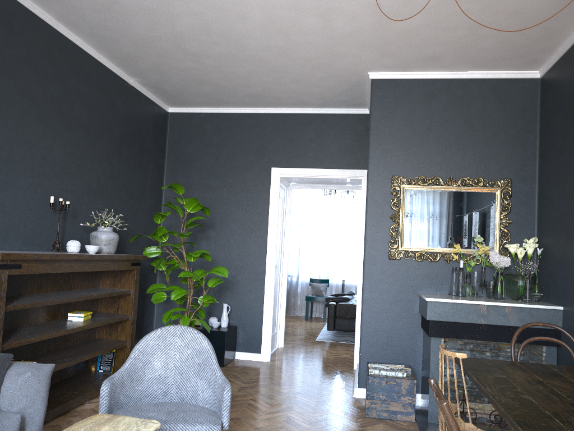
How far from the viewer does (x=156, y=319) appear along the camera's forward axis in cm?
606

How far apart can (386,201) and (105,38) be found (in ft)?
9.34

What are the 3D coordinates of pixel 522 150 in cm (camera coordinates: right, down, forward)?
(211, -65, 444)

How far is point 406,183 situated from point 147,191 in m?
2.95

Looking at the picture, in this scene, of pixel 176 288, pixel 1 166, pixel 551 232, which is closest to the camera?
pixel 1 166

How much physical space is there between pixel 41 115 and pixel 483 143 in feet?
12.3

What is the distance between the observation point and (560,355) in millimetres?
3732

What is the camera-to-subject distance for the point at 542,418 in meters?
1.74

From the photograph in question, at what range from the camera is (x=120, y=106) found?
5.05m

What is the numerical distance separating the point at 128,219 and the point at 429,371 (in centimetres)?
337

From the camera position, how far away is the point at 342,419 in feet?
12.6

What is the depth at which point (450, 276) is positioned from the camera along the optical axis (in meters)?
4.41

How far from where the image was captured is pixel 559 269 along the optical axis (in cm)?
383

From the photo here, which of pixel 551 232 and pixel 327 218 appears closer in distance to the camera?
pixel 551 232

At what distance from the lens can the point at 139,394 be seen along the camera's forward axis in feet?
8.78

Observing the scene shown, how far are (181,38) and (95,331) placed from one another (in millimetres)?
2772

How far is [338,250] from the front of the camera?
33.7 ft

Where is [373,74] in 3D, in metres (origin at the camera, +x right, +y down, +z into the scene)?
(0.82, -1.40, 4.68)

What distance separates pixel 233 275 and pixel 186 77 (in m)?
2.32

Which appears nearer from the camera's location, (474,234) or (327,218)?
(474,234)

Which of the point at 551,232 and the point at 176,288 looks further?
the point at 176,288

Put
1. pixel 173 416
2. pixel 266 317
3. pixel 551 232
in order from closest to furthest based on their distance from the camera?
pixel 173 416, pixel 551 232, pixel 266 317

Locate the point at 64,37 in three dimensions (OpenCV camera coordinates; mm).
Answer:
(-1833, -1529, 4088)
